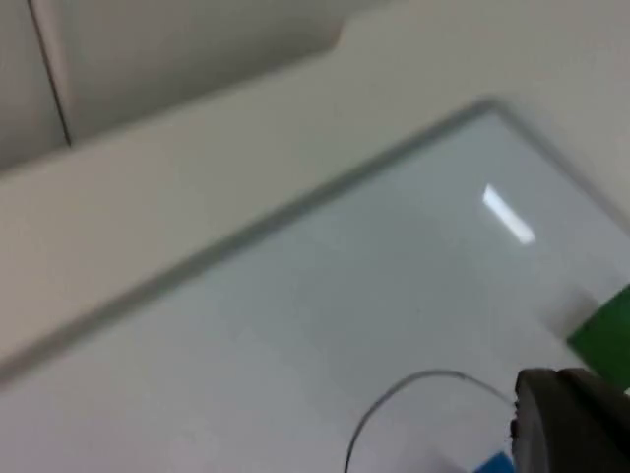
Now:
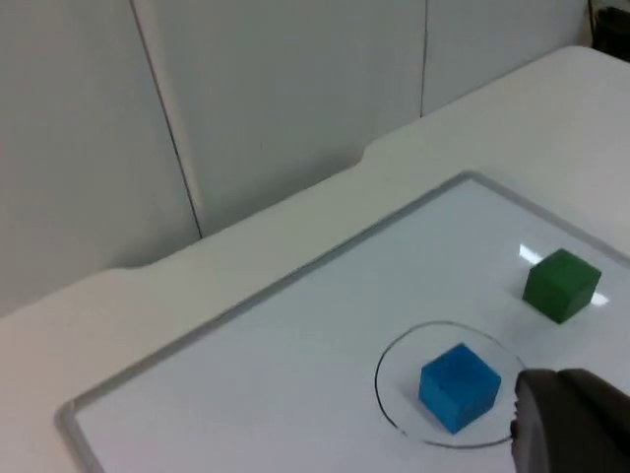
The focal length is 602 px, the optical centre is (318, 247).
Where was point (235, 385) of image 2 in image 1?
[95, 460]
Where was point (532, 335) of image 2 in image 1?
hidden
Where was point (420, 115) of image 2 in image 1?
out of view
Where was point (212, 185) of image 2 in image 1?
[91, 65]
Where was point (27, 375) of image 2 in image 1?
out of view
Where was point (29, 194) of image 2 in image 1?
out of view
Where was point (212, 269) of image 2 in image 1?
[78, 216]
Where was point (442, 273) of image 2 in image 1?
[451, 273]
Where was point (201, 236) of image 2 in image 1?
[69, 143]
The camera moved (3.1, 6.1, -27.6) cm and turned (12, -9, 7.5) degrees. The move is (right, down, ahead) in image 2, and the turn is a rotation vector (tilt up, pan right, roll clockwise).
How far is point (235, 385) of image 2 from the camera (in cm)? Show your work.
Same point in image 1: (95, 460)
Lens distortion: small
With the camera's turn undone = (95, 460) rotated by (-12, 9, -7.5) degrees = (219, 626)
Disparity in y = 626 - 385 = 241 px
Pixels from centre = 626 - 247 = 379 px
Depth = (focal length × move down - pixels from centre × move ahead) / disparity = (602 × 6.1 - 379 × (-27.6)) / 241 = (3672.2 - (-10460.4)) / 241 = 14132.6 / 241 = 58.6 cm
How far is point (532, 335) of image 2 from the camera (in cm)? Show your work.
Same point in image 1: hidden, so can't triangulate
Depth ≈ 61.0 cm
